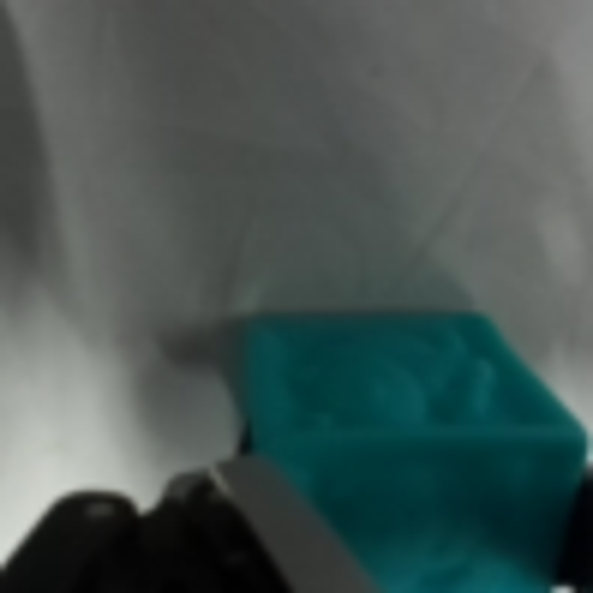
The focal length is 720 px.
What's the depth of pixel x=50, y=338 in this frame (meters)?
Depth: 0.157 m.
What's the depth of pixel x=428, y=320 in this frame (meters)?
Depth: 0.157 m.
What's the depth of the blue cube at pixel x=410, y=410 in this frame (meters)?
Depth: 0.124 m.
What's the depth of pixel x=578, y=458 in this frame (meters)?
Depth: 0.118 m.
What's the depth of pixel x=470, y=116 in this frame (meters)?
Depth: 0.148 m.
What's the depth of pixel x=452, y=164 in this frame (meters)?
Depth: 0.151 m.
